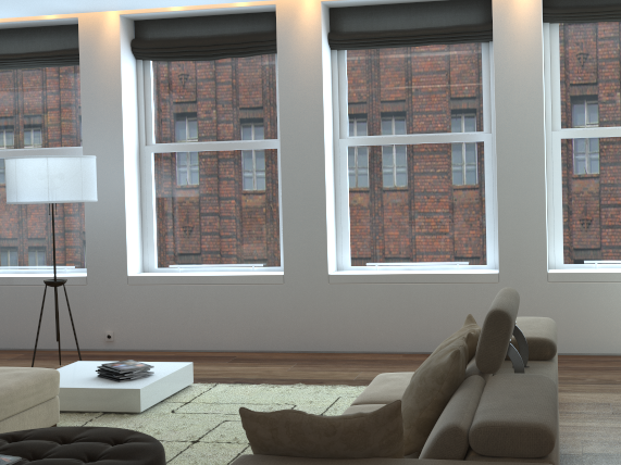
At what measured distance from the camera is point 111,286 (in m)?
8.77

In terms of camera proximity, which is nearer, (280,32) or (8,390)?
(8,390)

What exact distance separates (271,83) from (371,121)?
0.98 metres

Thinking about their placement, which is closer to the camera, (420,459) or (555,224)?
(420,459)

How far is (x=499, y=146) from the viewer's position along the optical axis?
7832 mm

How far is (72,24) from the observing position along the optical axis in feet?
29.7

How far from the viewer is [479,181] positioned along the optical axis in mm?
8221

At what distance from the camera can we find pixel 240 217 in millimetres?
8782

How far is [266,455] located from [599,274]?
206 inches

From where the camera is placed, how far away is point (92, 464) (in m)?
3.90

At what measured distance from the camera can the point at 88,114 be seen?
8.74 metres

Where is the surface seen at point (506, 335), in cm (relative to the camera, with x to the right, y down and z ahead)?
(76, 40, 374)

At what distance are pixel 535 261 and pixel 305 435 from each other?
5.17 m

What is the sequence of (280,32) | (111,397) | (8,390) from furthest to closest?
(280,32), (111,397), (8,390)

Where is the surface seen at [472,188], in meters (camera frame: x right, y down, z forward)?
(1.40, -0.38, 8.24)

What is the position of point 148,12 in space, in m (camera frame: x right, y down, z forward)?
(-1.43, -1.94, 8.54)

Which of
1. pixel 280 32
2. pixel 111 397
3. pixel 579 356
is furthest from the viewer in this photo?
pixel 280 32

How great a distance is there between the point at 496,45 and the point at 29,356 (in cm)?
485

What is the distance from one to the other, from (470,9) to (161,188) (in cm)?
323

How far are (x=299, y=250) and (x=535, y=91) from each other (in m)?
2.39

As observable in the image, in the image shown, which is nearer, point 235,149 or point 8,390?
point 8,390

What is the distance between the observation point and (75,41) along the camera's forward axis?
9.04 m

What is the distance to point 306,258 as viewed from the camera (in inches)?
327
